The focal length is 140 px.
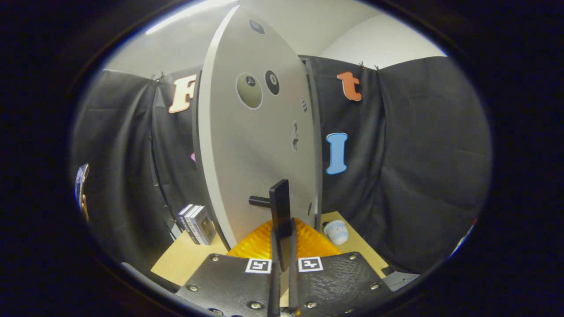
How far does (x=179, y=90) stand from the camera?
0.60m

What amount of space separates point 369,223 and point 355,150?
86.2 cm

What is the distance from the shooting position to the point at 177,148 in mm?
722

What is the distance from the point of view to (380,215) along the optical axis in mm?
1006

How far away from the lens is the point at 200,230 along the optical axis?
586 millimetres

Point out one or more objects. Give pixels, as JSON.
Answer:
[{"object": "light wooden tabletop", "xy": [185, 259]}]

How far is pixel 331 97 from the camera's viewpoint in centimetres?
88.4

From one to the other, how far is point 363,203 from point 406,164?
573 mm

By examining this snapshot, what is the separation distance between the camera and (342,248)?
0.55 m

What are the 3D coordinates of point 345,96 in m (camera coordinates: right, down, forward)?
(0.438, -0.567, 0.882)

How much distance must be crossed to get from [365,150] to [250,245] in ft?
3.61

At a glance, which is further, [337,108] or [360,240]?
[337,108]

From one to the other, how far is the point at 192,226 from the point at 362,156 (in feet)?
4.05

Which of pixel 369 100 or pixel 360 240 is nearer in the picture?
pixel 360 240

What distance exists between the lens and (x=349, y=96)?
34.41 inches

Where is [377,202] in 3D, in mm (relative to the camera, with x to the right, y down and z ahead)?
(821, 389, 1058)

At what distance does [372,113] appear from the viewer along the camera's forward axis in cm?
90.0

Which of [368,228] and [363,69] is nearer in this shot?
[363,69]
